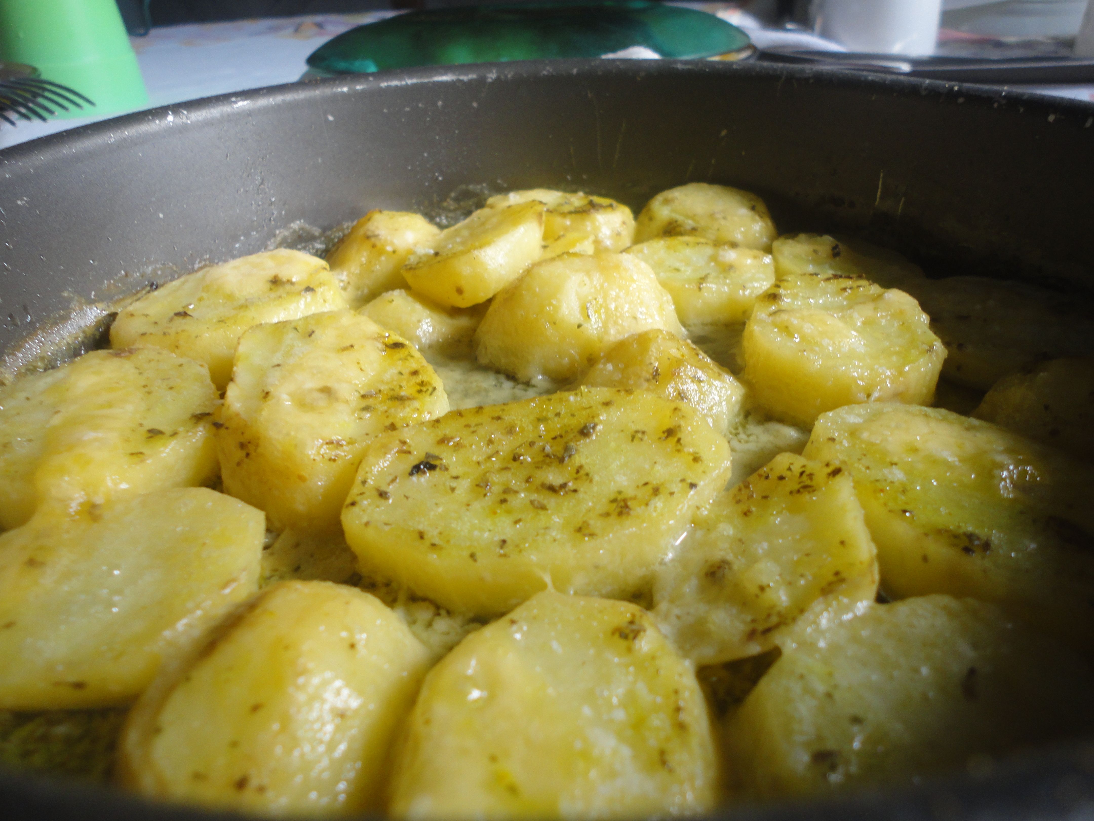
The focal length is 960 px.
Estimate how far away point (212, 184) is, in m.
0.222
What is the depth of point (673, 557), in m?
0.152
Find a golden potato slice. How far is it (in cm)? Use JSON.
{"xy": [533, 496], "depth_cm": 15.4}
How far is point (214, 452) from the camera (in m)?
0.173
